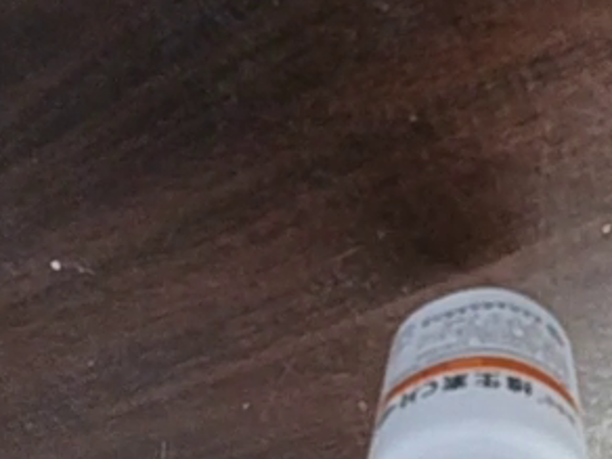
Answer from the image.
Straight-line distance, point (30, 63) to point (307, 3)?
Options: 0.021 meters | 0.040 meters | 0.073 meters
0.073 meters

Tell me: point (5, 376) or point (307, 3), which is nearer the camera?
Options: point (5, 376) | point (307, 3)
point (307, 3)

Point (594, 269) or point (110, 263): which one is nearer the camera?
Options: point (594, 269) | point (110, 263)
point (594, 269)

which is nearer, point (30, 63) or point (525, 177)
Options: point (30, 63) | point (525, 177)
point (525, 177)

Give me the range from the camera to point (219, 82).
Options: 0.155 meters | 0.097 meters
0.155 meters

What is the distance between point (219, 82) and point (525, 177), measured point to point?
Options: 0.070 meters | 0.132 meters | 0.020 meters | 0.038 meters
0.070 meters

